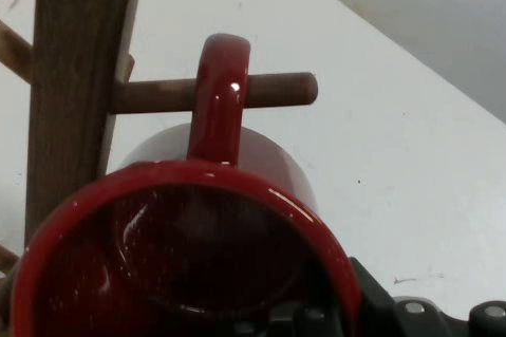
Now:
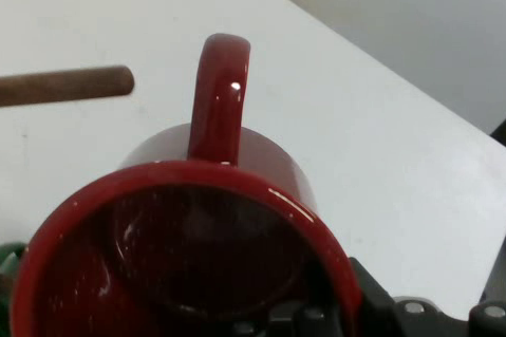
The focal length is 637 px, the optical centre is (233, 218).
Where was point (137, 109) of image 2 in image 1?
hidden
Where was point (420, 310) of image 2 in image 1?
on the gripper
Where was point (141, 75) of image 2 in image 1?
hidden
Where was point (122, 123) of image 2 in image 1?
hidden
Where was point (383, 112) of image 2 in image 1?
[460, 139]
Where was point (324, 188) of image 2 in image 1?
[399, 214]
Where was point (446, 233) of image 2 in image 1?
out of view
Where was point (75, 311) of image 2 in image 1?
moved
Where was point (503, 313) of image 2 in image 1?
on the gripper
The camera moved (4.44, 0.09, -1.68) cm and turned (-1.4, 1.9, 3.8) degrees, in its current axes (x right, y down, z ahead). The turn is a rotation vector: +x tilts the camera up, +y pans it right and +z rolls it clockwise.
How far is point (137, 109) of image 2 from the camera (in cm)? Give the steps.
In image 1: hidden, so can't triangulate
Depth ~ 58.8 cm
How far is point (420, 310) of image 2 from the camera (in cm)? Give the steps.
In image 1: it moves with the camera, so can't triangulate
Depth ~ 15.0 cm
